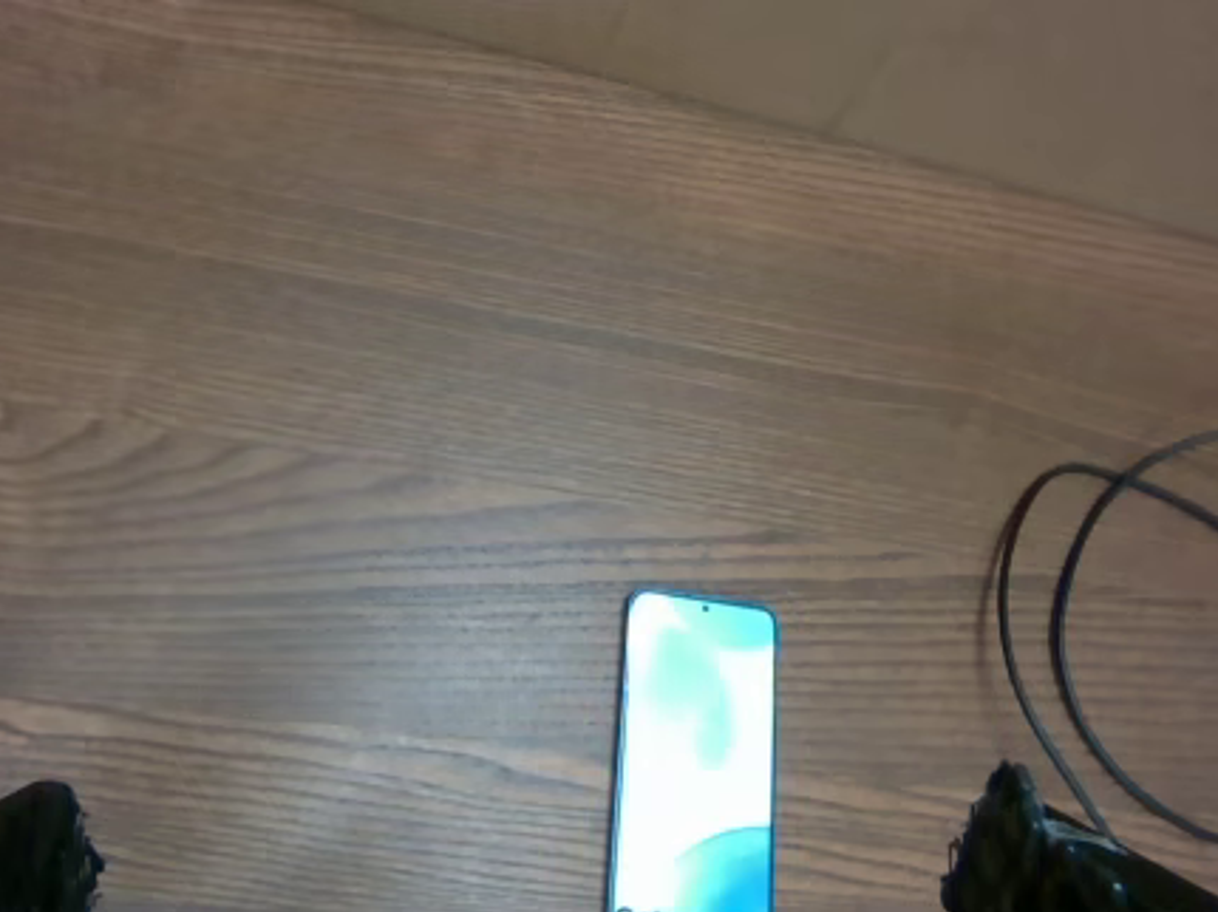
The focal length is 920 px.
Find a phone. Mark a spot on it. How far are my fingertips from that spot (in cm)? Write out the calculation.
Where the fingertips would meet: at (530, 837), depth ≈ 9.5 cm
Phone: at (692, 851), depth ≈ 40.7 cm
Forward = object depth - fingertip depth = 40.7 - 9.5 = 31.2 cm
Right of the fingertips ≈ 6.8 cm
Down from the fingertips ≈ 11.7 cm
Straight-line distance = √(forward² + right² + down²) = √(31.2² + 6.8² + 11.7²) = 34.0 cm
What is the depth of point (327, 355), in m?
0.440
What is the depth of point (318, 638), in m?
0.401
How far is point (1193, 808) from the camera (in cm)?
48.7
